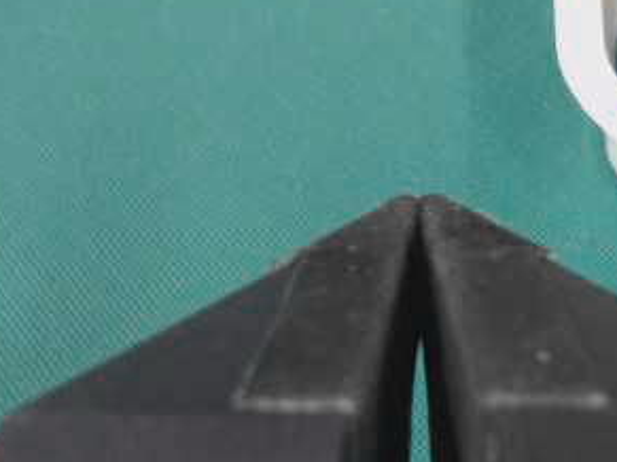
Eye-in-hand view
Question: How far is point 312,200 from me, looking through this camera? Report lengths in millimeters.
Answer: 308 millimeters

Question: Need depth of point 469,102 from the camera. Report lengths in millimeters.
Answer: 328 millimeters

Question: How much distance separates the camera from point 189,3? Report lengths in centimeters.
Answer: 34.4 centimeters

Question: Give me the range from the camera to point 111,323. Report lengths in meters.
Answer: 0.287 meters

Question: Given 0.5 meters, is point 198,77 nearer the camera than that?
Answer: yes

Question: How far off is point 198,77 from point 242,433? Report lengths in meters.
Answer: 0.243 meters

